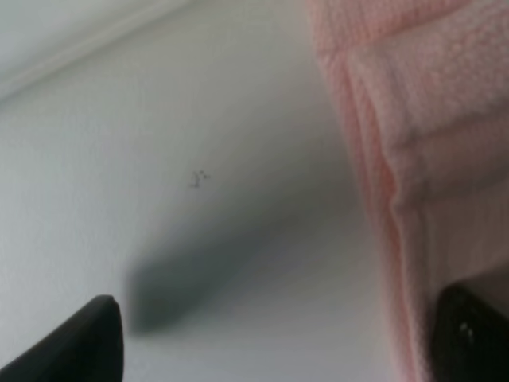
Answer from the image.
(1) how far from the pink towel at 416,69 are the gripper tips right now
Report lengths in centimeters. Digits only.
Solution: 6.7
